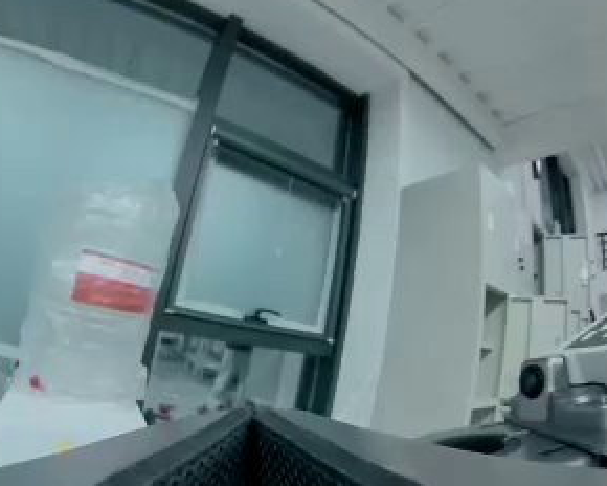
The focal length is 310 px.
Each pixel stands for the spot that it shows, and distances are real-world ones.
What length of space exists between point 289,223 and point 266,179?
9.37 inches

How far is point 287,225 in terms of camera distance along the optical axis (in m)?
1.520

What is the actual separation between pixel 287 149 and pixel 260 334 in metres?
0.846

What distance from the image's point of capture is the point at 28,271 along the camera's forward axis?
86.4 cm

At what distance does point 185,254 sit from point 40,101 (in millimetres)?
875

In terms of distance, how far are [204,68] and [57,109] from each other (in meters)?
0.724

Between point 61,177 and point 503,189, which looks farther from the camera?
point 503,189

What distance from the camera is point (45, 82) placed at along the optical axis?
94.2 cm

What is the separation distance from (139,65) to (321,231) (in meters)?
1.192

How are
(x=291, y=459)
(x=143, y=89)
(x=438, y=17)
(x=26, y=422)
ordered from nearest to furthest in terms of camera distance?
(x=291, y=459) → (x=26, y=422) → (x=143, y=89) → (x=438, y=17)

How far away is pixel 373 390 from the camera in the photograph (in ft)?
4.133

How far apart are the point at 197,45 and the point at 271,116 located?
527 millimetres

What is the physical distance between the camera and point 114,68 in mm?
1137

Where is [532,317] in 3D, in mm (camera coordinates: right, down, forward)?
(906, 279, 1127)

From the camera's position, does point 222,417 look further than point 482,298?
No

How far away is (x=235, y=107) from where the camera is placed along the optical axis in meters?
1.468

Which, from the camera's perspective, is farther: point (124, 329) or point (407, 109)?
point (407, 109)

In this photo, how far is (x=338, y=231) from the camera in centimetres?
165.0

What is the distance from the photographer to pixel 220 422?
0.091 m

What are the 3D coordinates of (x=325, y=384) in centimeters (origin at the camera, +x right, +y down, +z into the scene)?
(12.0, 67.7, 145.3)

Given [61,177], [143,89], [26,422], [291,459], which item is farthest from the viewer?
[143,89]

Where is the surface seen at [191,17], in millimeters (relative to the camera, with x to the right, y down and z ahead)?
(-521, -1154, 1340)

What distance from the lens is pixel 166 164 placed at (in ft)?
3.983
